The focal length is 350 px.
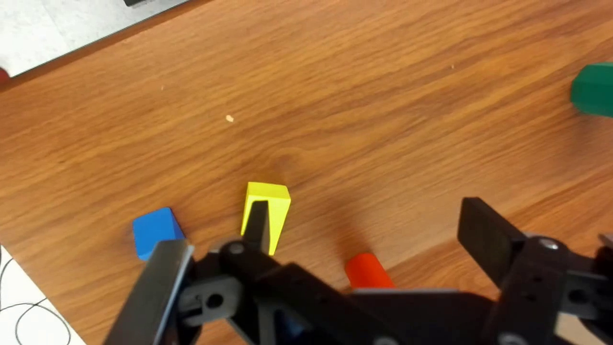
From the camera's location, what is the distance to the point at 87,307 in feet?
0.888

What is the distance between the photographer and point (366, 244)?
29.7 centimetres

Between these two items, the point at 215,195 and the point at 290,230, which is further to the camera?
the point at 290,230

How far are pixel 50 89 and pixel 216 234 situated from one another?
0.471 feet

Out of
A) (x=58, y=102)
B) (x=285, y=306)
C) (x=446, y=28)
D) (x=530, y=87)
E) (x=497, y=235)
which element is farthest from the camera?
(x=530, y=87)

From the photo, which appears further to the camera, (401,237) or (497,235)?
(401,237)

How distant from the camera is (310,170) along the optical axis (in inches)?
10.51

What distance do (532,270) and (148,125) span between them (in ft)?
0.739

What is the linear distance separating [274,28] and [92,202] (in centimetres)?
17.4

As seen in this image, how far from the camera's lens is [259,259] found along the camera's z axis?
0.108m

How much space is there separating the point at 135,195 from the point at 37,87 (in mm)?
89

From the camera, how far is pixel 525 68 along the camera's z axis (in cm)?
26.6

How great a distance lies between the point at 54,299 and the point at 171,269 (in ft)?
0.757

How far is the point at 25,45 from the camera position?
87.0cm

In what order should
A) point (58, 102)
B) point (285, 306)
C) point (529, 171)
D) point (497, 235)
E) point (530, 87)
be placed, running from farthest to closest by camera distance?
point (529, 171) > point (530, 87) > point (58, 102) > point (497, 235) > point (285, 306)

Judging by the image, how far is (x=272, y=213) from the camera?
249 mm

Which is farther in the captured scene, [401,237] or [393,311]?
[401,237]

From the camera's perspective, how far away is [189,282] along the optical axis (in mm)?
105

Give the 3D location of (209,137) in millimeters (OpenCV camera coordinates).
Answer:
(-67, -25, 245)

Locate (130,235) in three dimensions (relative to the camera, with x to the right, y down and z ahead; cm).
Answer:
(-12.9, 4.5, 25.8)

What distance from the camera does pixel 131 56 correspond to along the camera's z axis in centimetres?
21.9

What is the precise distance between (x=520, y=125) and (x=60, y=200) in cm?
34.7

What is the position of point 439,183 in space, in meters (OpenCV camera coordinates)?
(0.109, 0.008, 0.288)
